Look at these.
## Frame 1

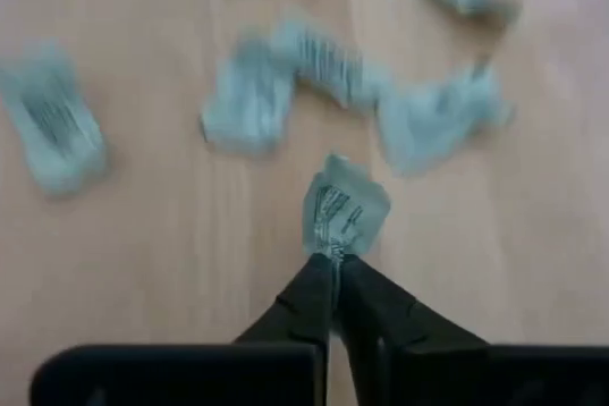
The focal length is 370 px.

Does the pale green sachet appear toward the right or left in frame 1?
left
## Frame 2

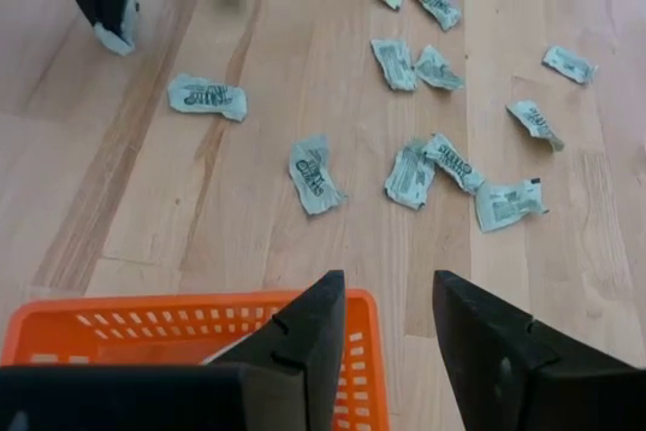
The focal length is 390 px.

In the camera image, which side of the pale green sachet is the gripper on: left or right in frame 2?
left
